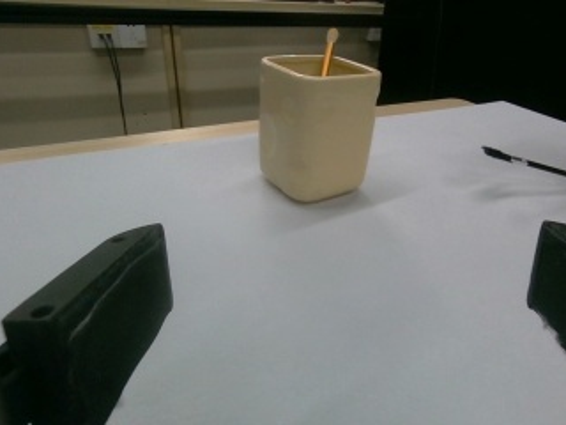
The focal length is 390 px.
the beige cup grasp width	0.10 meters
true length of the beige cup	0.14 meters
